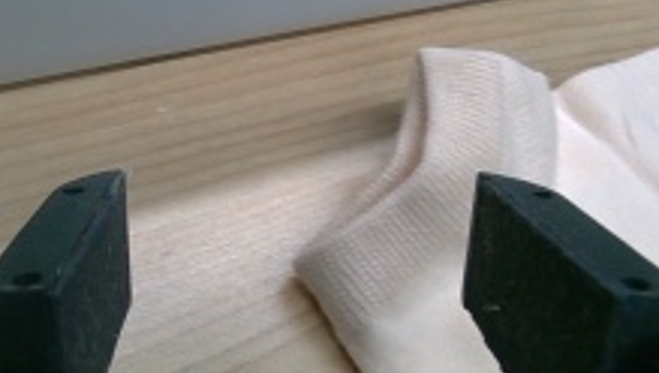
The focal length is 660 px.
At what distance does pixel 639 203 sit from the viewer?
0.179m

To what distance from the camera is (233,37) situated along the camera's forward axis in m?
0.173

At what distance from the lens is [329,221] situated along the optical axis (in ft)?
0.513

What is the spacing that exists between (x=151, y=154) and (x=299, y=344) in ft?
0.186

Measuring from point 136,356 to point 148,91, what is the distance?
0.070 meters

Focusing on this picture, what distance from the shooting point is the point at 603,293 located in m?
0.073

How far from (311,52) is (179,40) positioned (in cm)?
4.0

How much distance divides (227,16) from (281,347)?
8.4cm

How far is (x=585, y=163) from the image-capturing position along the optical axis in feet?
0.594

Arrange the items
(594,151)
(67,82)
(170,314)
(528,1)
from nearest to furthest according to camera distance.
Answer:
(170,314) < (67,82) < (594,151) < (528,1)

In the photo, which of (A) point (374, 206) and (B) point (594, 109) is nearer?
(A) point (374, 206)

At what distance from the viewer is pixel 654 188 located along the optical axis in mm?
182

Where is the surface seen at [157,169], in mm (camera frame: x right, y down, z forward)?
(-41, -4, 151)

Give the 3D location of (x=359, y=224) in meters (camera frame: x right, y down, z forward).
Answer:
(0.006, 0.008, 0.135)

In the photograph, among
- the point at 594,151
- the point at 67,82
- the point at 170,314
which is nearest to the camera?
the point at 170,314

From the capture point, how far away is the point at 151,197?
0.147 metres

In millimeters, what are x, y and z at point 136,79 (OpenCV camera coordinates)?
(-50, -28, 164)

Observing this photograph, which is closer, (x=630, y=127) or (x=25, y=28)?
(x=25, y=28)

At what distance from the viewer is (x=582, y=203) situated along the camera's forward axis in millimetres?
174

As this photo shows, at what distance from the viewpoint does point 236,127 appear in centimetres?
16.5

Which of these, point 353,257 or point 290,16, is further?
point 290,16

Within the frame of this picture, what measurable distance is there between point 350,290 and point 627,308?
0.232ft
